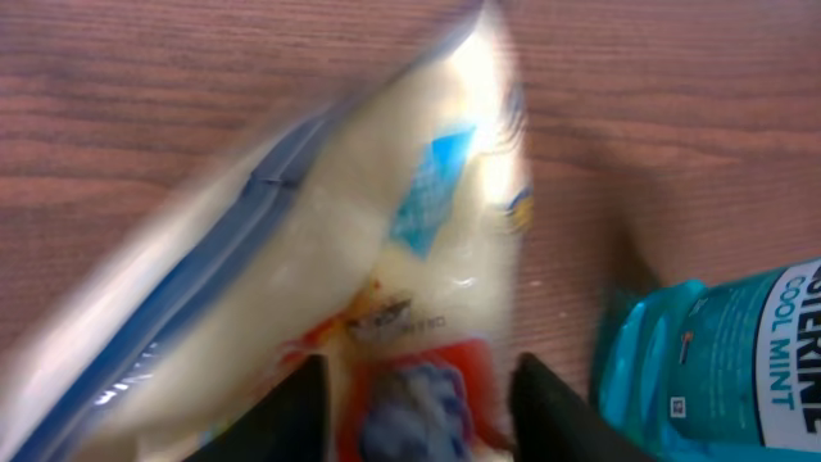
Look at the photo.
Question: how much left or right till im lined up with the bottle at (711, 383)
Use cm. Return JSON. Count right as positive.
Answer: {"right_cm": 9.2}

Question: How far must you still advance to be level with the bottle at (711, 383), in cm? Return JSON.
Answer: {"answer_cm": 2.3}

Question: If I want the jaws centered on the bottle at (711, 383) vertically in the wrist view, how far up or down do I go, in cm? Return JSON. Use signs: + is up.
Answer: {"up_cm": -2.5}

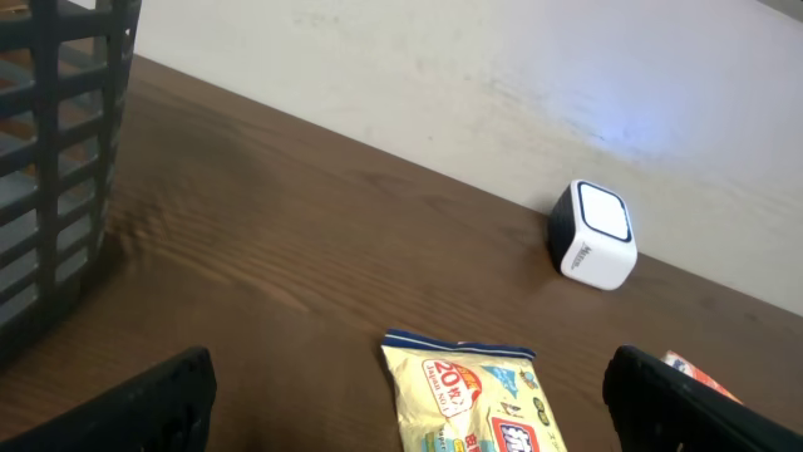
Question: how much left or right till im lined up with the yellow snack bag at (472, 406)
Use cm. Return JSON. Positive means right.
Answer: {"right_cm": 4.3}

Question: How far must you still advance to be level with the yellow snack bag, in cm? Return JSON.
Answer: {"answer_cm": 10.7}

Question: If I want the jaws centered on the yellow snack bag vertically in the wrist view, how far up or down do I go, in cm? Return JSON. Count up as positive.
Answer: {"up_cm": -13.9}

